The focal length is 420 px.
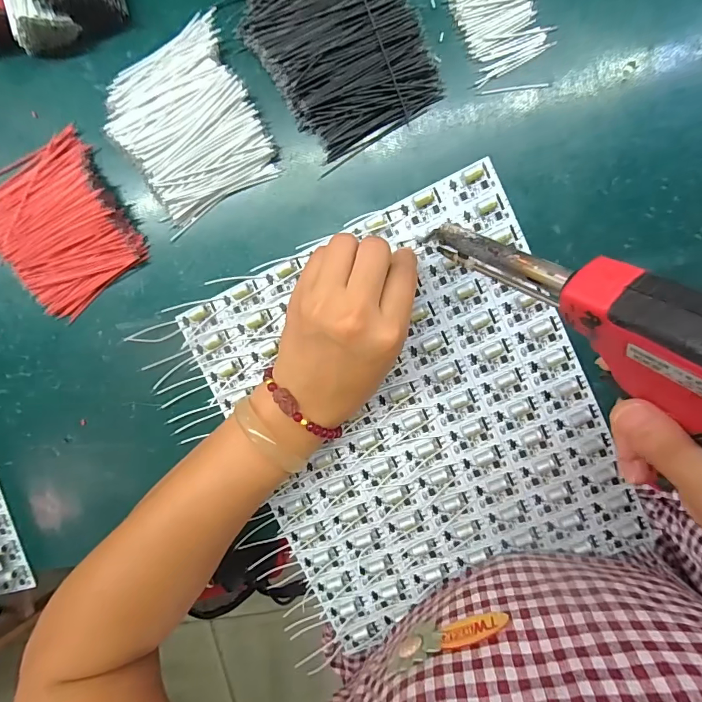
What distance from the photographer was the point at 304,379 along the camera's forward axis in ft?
0.810

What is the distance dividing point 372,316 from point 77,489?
0.283 meters

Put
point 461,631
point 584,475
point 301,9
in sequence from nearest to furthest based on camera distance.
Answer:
point 461,631 → point 301,9 → point 584,475

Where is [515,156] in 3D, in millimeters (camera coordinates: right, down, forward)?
(108, -128, 275)

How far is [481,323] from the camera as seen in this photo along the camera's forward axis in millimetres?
284

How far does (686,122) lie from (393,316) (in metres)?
0.230

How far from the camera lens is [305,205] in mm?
291

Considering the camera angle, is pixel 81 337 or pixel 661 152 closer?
pixel 661 152

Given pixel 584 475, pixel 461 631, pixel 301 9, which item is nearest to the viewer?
pixel 461 631

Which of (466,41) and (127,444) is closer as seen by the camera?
(466,41)

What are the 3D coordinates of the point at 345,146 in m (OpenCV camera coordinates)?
(-0.003, -0.139, 0.284)

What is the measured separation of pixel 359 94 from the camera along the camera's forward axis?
0.271 metres

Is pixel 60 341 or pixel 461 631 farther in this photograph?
pixel 60 341

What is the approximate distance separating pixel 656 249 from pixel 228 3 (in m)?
0.325

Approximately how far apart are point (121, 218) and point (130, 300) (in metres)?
0.058

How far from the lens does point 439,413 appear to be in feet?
0.983

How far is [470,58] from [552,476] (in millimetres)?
288

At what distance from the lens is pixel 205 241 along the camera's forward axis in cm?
30.2

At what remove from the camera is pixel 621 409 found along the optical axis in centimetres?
19.3

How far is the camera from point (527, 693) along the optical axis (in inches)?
7.69

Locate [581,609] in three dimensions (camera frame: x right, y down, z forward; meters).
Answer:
(0.124, 0.139, 0.225)

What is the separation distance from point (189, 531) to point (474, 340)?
22.6 cm

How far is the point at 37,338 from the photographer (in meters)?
0.319
